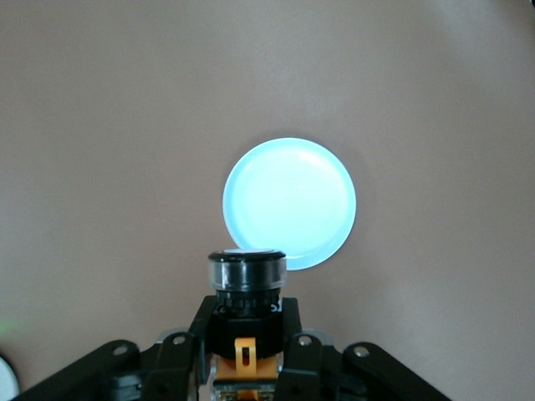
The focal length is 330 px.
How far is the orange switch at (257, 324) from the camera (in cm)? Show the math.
True size ≈ 2.8 cm
Edge pixels: (215, 324), (281, 324)
Size in pixels = 281 - 215 = 66 px
Distance = focal length · true size / size in pixels = 330 · 2.8 / 66 = 14.0 cm
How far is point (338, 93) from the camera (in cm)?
44.8
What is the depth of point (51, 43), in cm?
49.6
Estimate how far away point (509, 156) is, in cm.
42.7
